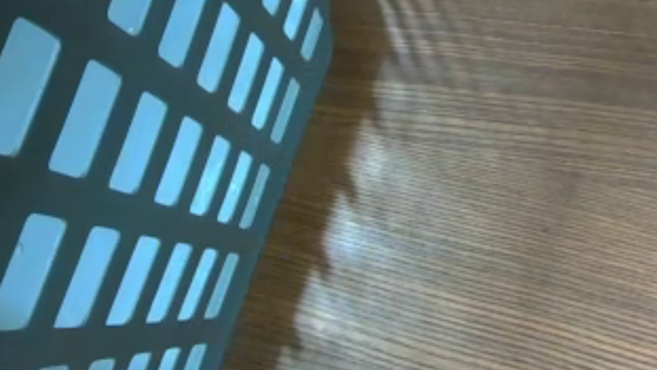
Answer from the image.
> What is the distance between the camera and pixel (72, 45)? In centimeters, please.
16.0 cm
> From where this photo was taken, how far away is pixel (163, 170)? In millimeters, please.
208 mm
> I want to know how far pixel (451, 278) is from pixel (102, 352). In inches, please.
5.9 in
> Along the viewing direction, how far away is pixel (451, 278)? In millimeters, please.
300 mm
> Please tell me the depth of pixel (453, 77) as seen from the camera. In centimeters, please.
32.0 cm
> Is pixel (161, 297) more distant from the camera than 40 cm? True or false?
false
